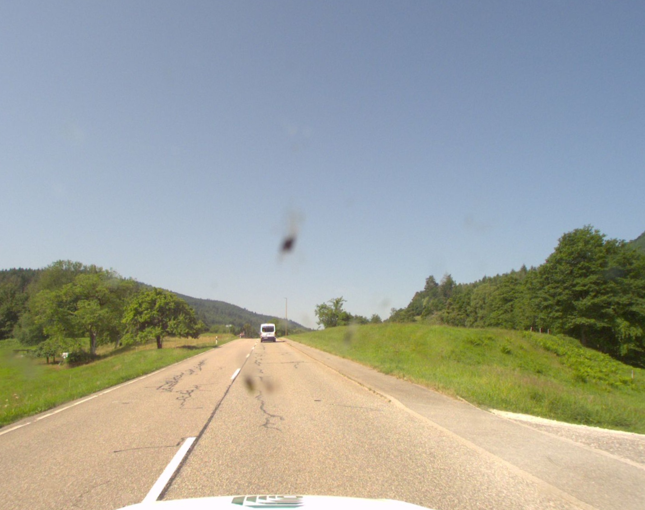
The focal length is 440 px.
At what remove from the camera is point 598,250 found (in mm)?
63744

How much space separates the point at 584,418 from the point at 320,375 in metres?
7.81

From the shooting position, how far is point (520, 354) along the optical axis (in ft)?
103

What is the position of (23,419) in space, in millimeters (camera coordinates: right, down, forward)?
(-6179, 3272, 7852)

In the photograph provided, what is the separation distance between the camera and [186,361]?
23.7 metres

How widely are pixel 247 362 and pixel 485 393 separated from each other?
1390cm

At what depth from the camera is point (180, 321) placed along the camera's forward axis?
39525 millimetres

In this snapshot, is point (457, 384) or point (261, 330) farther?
point (261, 330)

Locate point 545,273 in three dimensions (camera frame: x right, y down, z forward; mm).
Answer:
(31152, 3253, 68261)

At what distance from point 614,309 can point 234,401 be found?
63998 millimetres

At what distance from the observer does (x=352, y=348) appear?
26.4 meters

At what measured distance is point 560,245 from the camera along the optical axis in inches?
2645

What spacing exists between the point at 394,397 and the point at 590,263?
6268 centimetres

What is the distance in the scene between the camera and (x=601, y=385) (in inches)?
1192

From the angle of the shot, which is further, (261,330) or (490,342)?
(261,330)

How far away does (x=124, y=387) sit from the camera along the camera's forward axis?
12.5 metres

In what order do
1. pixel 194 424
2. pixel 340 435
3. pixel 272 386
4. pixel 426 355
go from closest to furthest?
pixel 340 435 < pixel 194 424 < pixel 272 386 < pixel 426 355

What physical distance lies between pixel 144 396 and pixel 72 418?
9.02ft

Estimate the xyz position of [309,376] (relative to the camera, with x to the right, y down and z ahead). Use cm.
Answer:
(-50, 414, 1480)

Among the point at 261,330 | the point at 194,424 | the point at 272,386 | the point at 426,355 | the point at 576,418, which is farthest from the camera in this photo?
the point at 261,330

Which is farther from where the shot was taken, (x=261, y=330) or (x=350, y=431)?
(x=261, y=330)

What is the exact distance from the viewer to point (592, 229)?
70.3 meters

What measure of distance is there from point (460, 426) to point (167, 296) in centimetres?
3715
